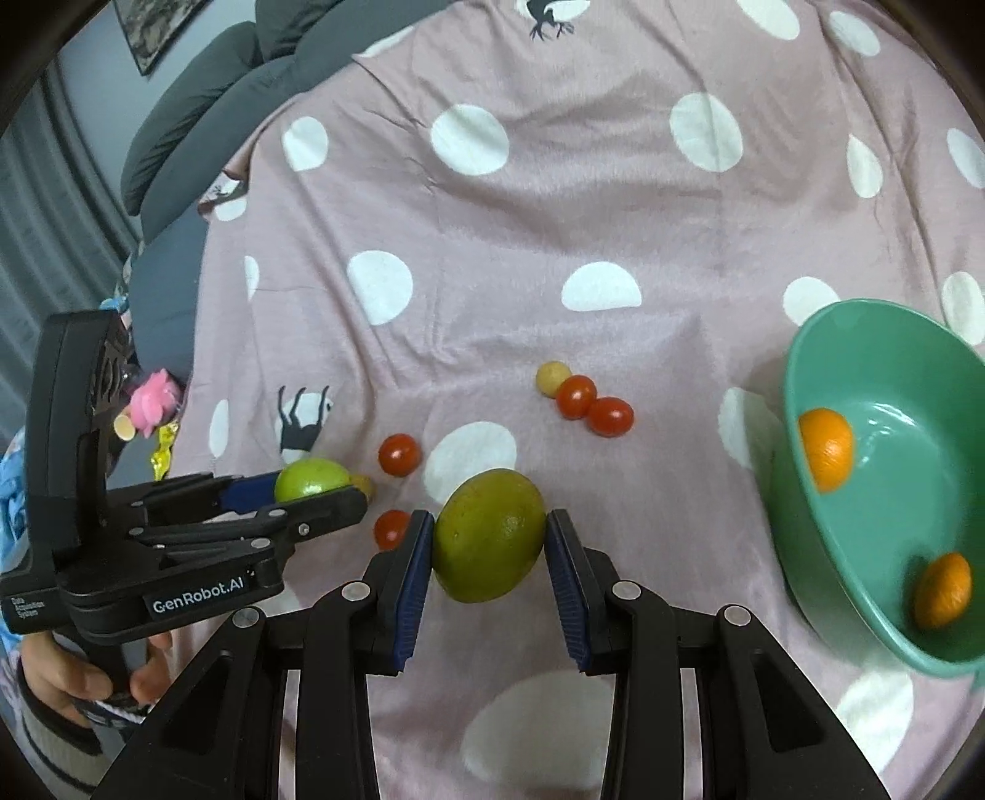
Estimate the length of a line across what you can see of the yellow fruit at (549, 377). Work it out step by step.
Real size ≈ 2.7 cm
Edges: (539, 392), (561, 362)
Size in pixels = √((561 - 539)² + (392 - 362)²) = 37 px
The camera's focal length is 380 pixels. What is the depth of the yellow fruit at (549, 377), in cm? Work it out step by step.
Depth = focal length · real size / size in pixels = 380 · 2.7 / 37 = 27.7 cm
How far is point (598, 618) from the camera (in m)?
0.072
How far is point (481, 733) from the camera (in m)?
0.123
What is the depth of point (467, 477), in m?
0.256
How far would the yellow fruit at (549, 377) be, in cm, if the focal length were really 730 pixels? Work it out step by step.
Depth = focal length · real size / size in pixels = 730 · 2.7 / 37 = 53.3 cm
